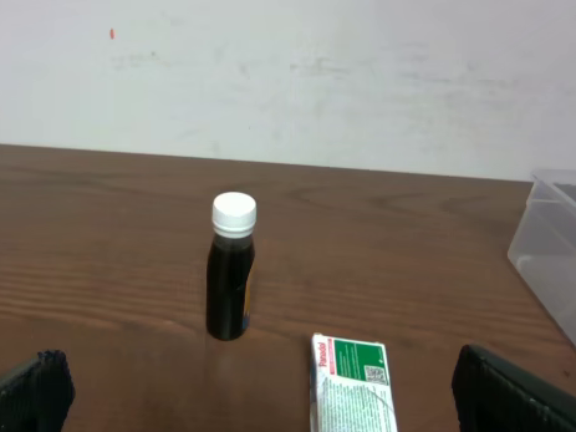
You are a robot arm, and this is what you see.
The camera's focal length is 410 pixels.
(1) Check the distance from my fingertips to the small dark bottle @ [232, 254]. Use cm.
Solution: 18.6
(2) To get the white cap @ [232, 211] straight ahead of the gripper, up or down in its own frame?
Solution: down
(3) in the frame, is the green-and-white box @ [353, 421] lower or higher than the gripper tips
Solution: Lower.
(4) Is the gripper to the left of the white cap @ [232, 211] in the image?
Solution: No.
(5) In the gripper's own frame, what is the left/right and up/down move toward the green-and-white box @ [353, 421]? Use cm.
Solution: 5.9 to the right; 13.2 down
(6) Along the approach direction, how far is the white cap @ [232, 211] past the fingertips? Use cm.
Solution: 17.4
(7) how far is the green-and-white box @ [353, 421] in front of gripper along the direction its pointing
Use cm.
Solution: 8.8
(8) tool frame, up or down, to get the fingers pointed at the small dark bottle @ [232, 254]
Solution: down
